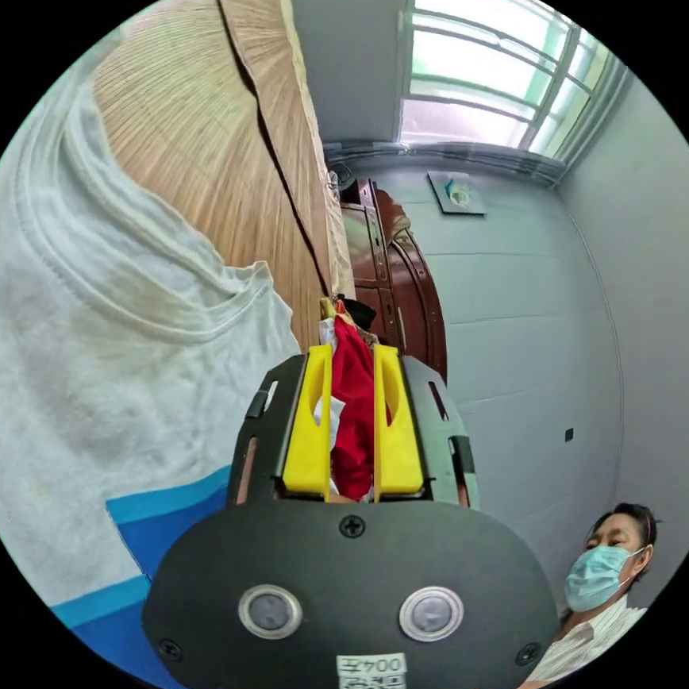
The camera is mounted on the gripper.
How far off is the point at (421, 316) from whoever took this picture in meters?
1.68 m
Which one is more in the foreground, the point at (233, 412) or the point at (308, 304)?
the point at (233, 412)
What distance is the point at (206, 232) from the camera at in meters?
0.22 m
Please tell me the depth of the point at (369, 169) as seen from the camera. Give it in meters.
2.04 m
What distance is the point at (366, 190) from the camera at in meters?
1.78 m
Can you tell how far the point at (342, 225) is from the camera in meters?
1.62 m
